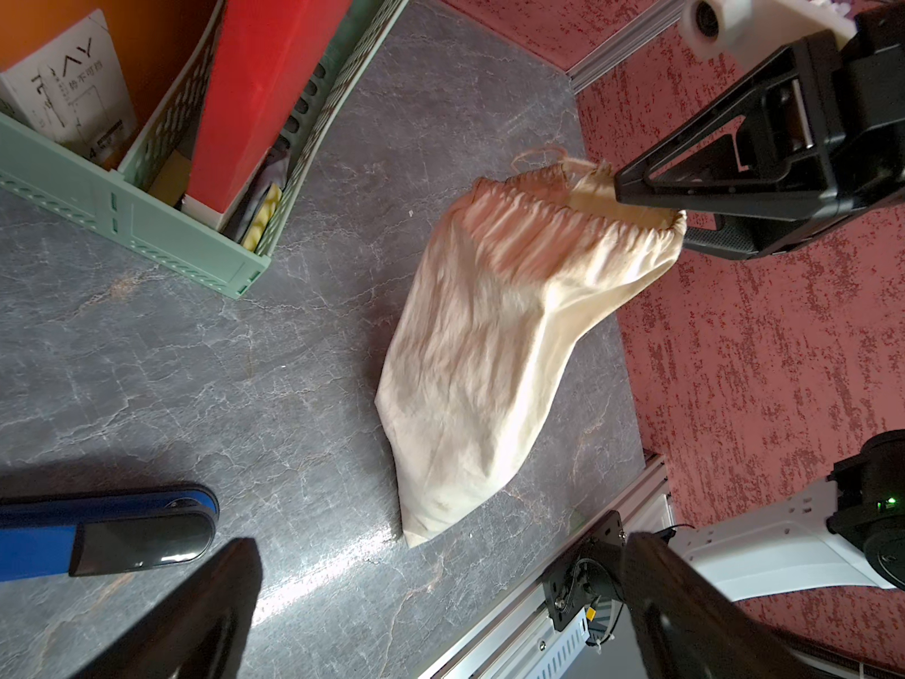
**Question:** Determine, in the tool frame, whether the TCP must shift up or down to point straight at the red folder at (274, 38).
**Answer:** Up.

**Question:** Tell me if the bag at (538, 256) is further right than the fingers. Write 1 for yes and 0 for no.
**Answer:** 1

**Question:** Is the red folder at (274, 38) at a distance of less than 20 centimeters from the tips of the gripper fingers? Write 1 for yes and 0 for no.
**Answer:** 1

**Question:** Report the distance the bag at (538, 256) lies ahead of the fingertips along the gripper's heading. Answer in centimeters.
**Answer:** About 13.6 centimeters.

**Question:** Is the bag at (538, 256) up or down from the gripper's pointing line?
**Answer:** Up.

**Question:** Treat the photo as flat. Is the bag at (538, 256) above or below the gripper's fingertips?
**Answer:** Above.

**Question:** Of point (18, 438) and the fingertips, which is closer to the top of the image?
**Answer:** Point (18, 438).

